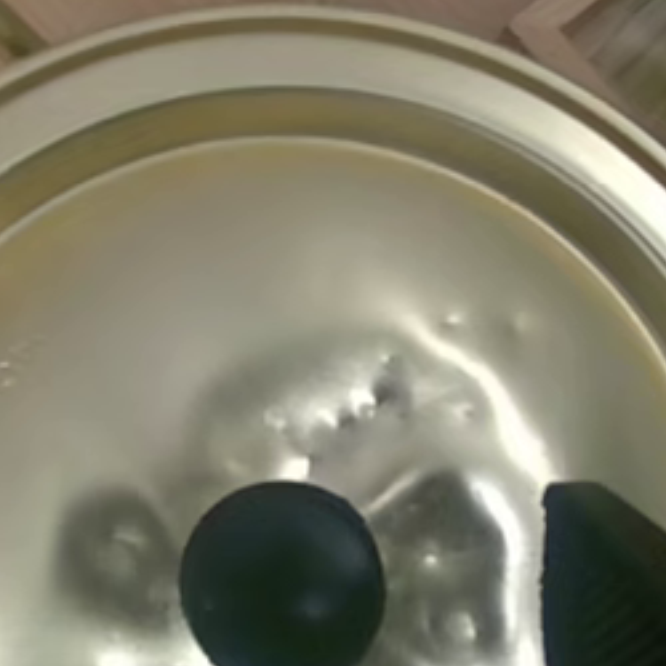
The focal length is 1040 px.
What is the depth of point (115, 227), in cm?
15.6
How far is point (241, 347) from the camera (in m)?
0.152
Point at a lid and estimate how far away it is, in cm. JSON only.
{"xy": [302, 342], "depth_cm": 15.2}
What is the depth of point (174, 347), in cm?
15.2
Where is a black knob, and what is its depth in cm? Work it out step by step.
Position in the image: (278, 587)
Opposite edges: (192, 633), (373, 543)
Apparent span = √((373 − 192)² + (633 − 543)²) = 202 px
Real span ≈ 2.4 cm
Depth = focal length × real span ÷ apparent span = 1040 × 2.4 ÷ 202 = 12.4 cm
